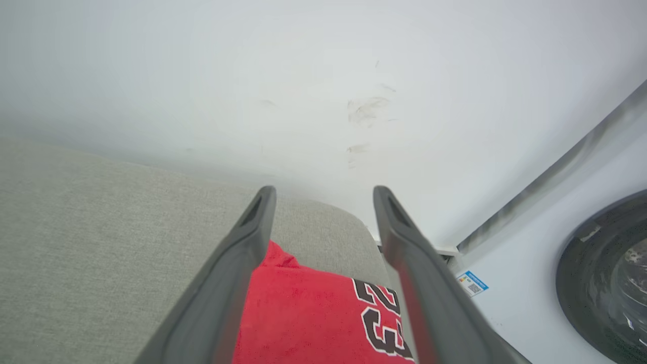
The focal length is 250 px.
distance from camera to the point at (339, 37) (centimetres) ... 39.3
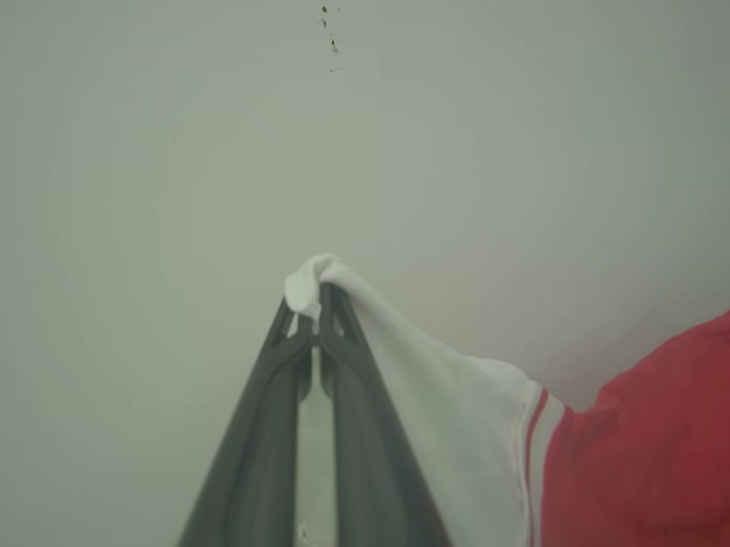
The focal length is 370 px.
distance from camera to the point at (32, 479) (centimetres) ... 27.5
